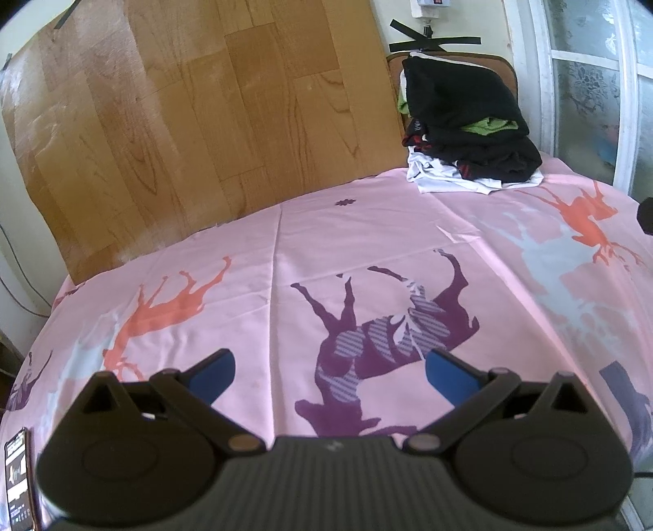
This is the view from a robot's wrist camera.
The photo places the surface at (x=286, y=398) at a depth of 22cm.
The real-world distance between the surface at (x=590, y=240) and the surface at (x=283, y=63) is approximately 53cm.
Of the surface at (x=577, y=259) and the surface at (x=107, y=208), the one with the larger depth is the surface at (x=107, y=208).
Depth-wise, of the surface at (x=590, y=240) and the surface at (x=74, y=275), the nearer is the surface at (x=590, y=240).
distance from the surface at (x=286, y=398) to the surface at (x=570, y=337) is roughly 24cm
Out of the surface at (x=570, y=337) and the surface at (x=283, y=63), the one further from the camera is the surface at (x=283, y=63).
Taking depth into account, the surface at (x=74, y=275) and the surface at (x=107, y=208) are 18cm apart.
